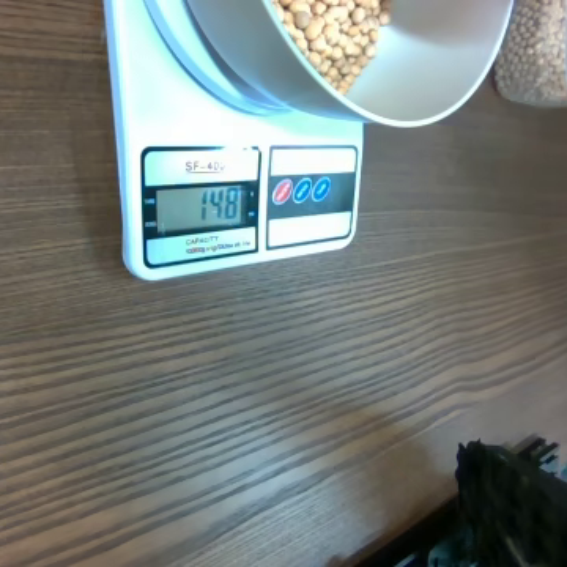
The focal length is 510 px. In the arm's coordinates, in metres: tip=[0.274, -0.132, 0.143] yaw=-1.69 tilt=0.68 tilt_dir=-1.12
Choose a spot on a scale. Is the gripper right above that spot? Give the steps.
Scale: at (200, 259)
Going straight down, the gripper lands at: (32, 326)
Gap right in the picture ≈ 0.077 m
Gap up in the picture ≈ 0.028 m
Picture right, in the arm's axes = (cos(yaw), sin(yaw)) = (cos(-1.69), sin(-1.69)) = (-0.119, -0.993)
Picture up, in the arm's axes = (-sin(yaw), cos(yaw)) = (0.993, -0.119)
Move = gap right × picture right + gap up × picture up = 0.077 × (-0.119, -0.993) + 0.028 × (0.993, -0.119) = (0.019, -0.080) m
Goal = tip + move = (0.274, -0.132) + (0.019, -0.080) = (0.293, -0.212) m
Length of the move = √(0.019² + (-0.080)²) = 0.082 m
Lined up (within 0.02 m)? 0.082 ≥ 0.02, so no
